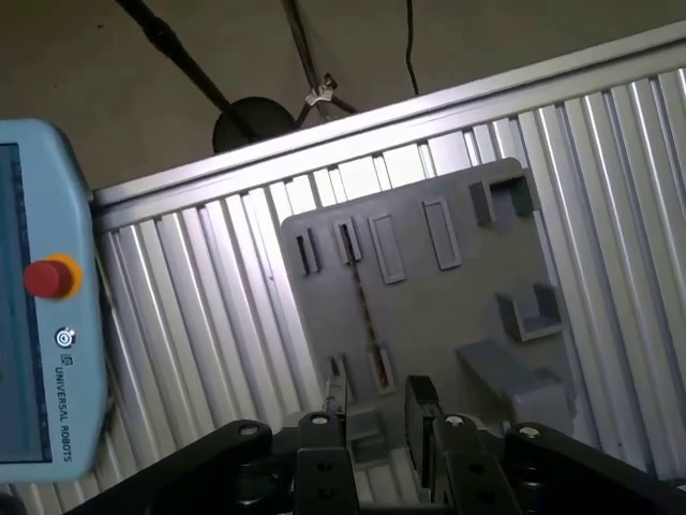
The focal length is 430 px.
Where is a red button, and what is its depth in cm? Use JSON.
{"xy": [46, 279], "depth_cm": 31.2}
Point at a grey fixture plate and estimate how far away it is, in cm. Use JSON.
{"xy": [449, 310], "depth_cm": 35.6}
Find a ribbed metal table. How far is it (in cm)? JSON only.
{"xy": [214, 310], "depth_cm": 37.0}
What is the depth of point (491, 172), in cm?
34.9
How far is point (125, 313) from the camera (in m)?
0.37
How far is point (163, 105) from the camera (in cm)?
112.8
